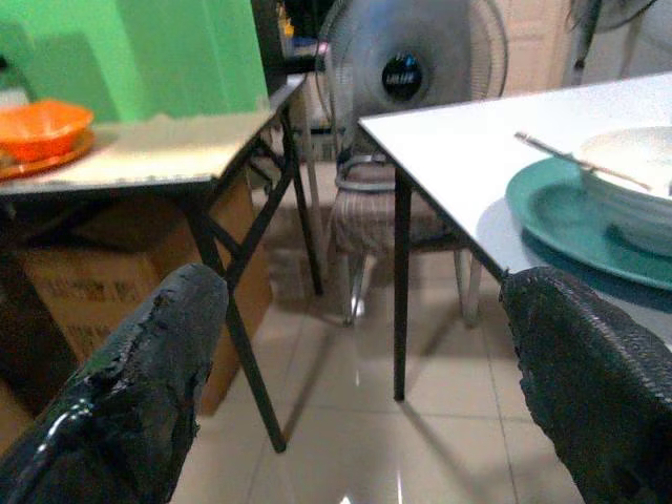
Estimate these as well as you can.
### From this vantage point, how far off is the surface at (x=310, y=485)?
88.3 cm.

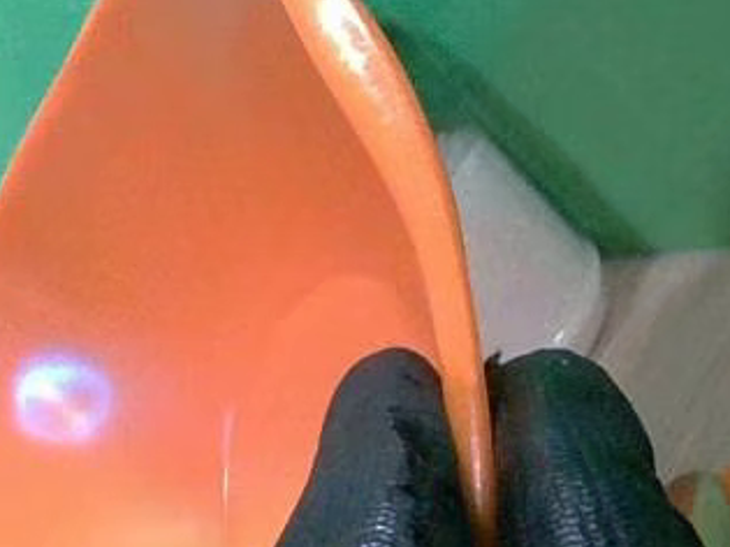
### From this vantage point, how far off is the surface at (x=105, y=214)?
19.4 cm.

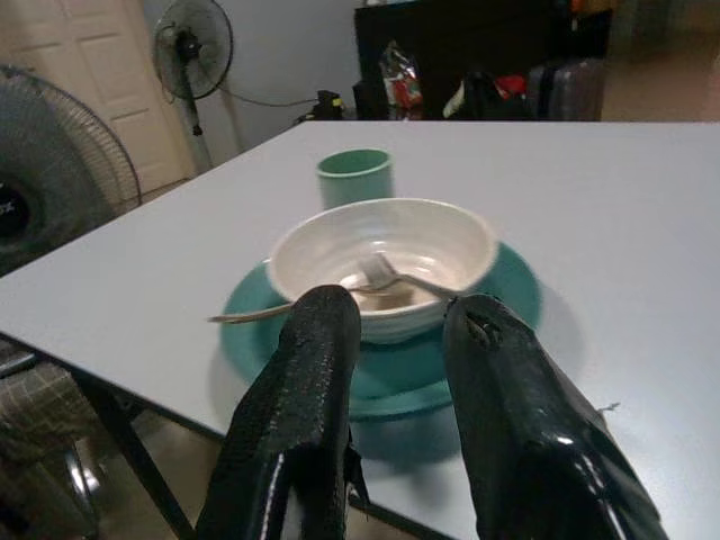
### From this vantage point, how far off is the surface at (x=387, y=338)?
28.8 cm.

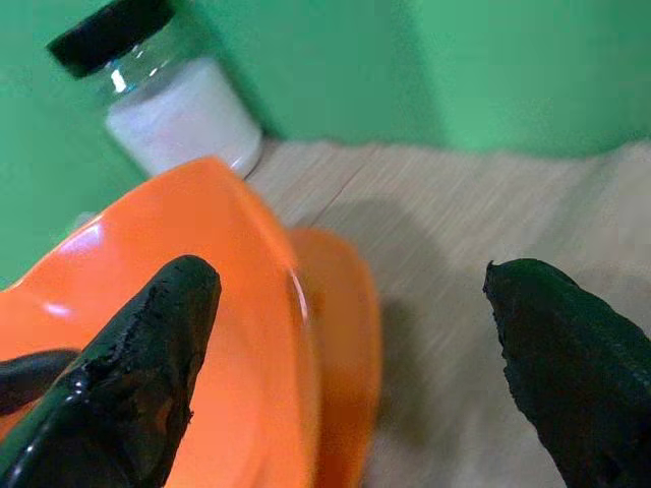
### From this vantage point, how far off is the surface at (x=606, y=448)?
6.4 cm.

